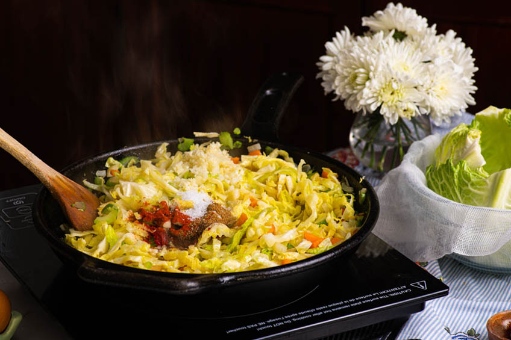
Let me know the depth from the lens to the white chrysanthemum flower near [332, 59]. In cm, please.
roughly 90.2 centimetres
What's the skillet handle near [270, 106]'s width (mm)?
roughly 35 millimetres
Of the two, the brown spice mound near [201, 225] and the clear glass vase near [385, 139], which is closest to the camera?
the brown spice mound
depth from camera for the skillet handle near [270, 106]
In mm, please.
roughly 848 millimetres
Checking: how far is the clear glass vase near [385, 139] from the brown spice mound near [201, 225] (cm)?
roughly 32.8 centimetres
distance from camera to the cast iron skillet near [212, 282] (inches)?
roughly 22.7 inches
